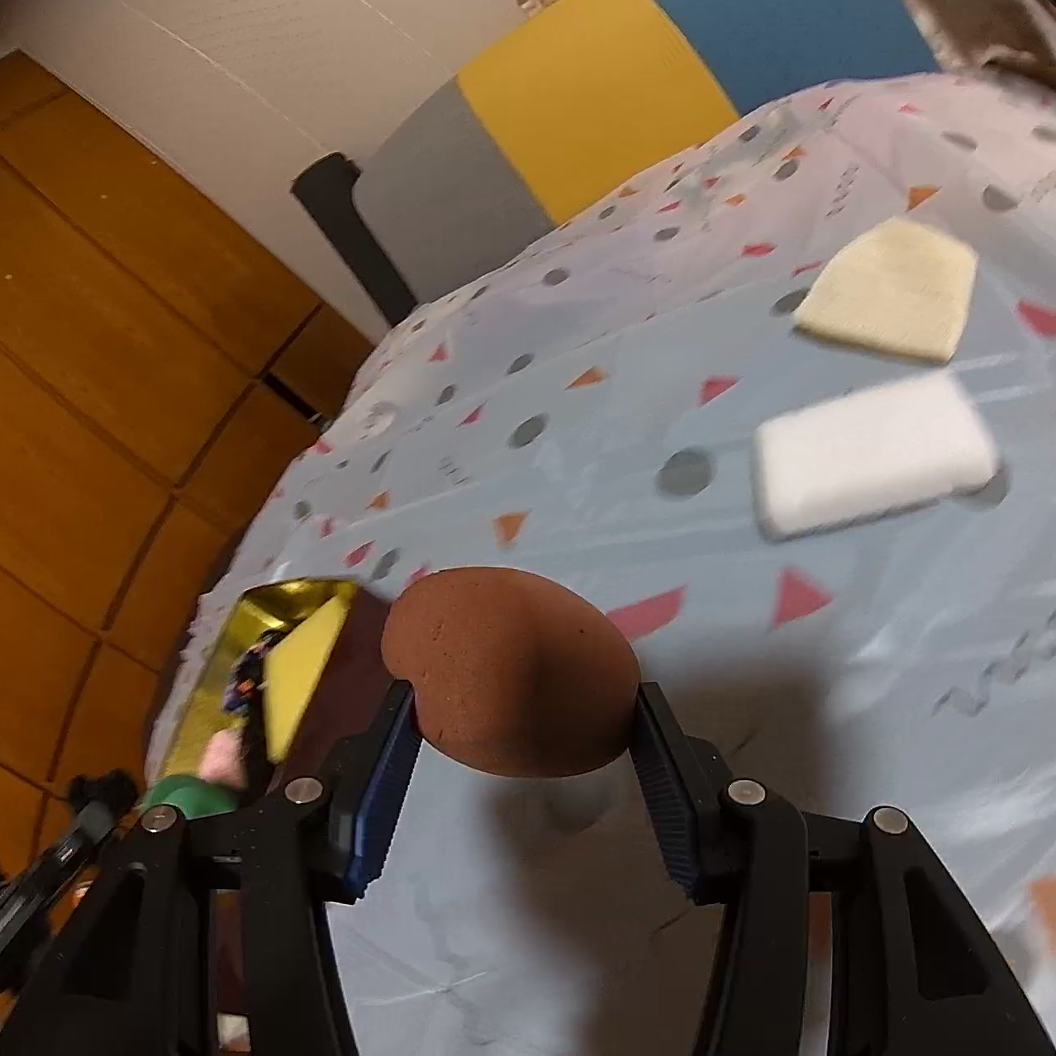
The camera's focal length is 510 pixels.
Question: To make space for a caption beside the white sponge at (909, 442), away from the brown puff at (524, 677), should the image be padded on the left or right edge?
A. left
B. right
Answer: B

Question: If the brown puff at (524, 677) and the white sponge at (909, 442) traded places, would the white sponge at (909, 442) then be on the right or left of the brown puff at (524, 677) in the photo?
A. right
B. left
Answer: B

